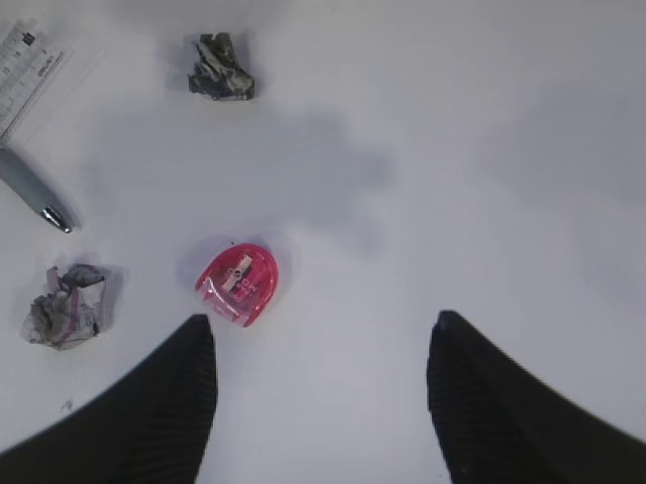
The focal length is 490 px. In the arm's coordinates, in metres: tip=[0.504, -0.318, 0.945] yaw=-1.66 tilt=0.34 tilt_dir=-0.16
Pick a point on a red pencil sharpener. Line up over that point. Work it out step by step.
Red pencil sharpener: at (236, 286)
Going straight down, the gripper lands at: (307, 244)
Gap right in the image ≈ -0.037 m
Gap up in the image ≈ -0.020 m
Image right, in the arm's axes = (cos(yaw), sin(yaw)) = (cos(-1.66), sin(-1.66)) = (-0.089, -0.996)
Image up, in the arm's axes = (-sin(yaw), cos(yaw)) = (0.996, -0.089)
Move = gap right × image right + gap up × image up = -0.037 × (-0.089, -0.996) + (-0.020) × (0.996, -0.089) = (-0.017, 0.039) m
Target = tip + move = (0.504, -0.318) + (-0.017, 0.039) = (0.487, -0.279) m
Length of the move = √((-0.017)² + 0.039²) = 0.043 m
Lined up before the move (within 0.02 m)? 0.043 ≥ 0.02, so no
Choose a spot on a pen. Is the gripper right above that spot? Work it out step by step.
Pen: at (16, 173)
Going straight down, the gripper lands at: (307, 244)
Gap right in the image ≈ -0.151 m
Gap up in the image ≈ 0.039 m
Image right, in the arm's axes = (cos(yaw), sin(yaw)) = (cos(-1.66), sin(-1.66)) = (-0.089, -0.996)
Image up, in the arm's axes = (-sin(yaw), cos(yaw)) = (0.996, -0.089)
Move = gap right × image right + gap up × image up = -0.151 × (-0.089, -0.996) + 0.039 × (0.996, -0.089) = (0.052, 0.147) m
Target = tip + move = (0.504, -0.318) + (0.052, 0.147) = (0.556, -0.171) m
Length of the move = √(0.052² + 0.147²) = 0.156 m
Lined up (within 0.02 m)? 0.156 ≥ 0.02, so no
